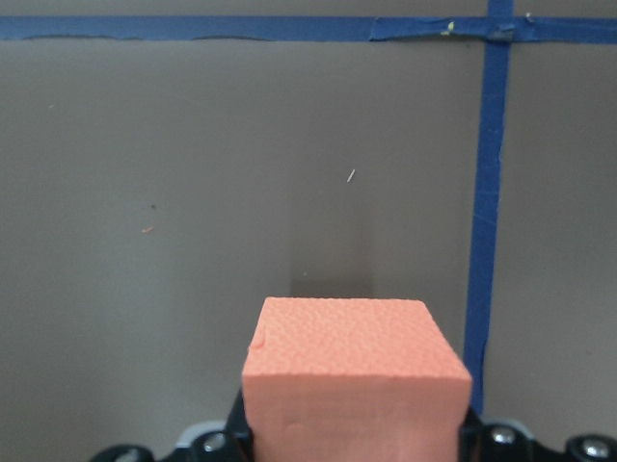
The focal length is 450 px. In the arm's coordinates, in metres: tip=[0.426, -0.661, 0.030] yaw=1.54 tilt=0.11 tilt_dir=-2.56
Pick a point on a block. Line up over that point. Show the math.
Block: pixel (352, 379)
Going straight down, the gripper lands at: (344, 395)
Offset right in the image ≈ 0.002 m
Offset up in the image ≈ 0.022 m
Image right, in the arm's axes = (cos(yaw), sin(yaw)) = (cos(1.54), sin(1.54)) = (0.031, 1.000)
Image up, in the arm's axes = (-sin(yaw), cos(yaw)) = (-1.000, 0.031)
Move = offset right × image right + offset up × image up = 0.002 × (0.031, 1.000) + 0.022 × (-1.000, 0.031) = (-0.022, 0.003) m
Target = tip + move = (0.426, -0.661) + (-0.022, 0.003) = (0.404, -0.658) m
Distance to move = √((-0.022)² + 0.003²) = 0.022 m
Lined up already (within 0.02 m)? 0.022 ≥ 0.02, so no
